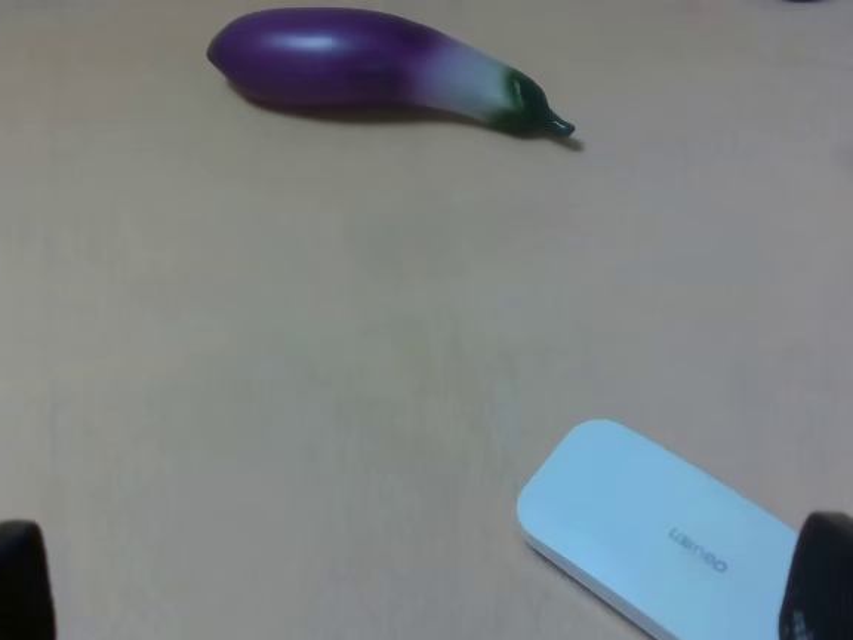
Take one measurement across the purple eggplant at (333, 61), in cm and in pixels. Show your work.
True size ≈ 18.9 cm
Opposite edges: (208, 48), (534, 82)
Size in pixels = √((534 - 208)² + (82 - 48)²) = 328 px
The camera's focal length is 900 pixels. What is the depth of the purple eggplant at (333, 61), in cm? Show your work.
Distance = focal length · true size / size in pixels = 900 · 18.9 / 328 = 51.9 cm
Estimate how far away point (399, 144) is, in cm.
50.4
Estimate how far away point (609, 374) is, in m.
0.39
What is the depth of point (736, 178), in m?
0.46
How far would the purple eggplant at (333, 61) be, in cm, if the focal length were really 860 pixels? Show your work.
Distance = focal length · true size / size in pixels = 860 · 18.9 / 328 = 49.6 cm
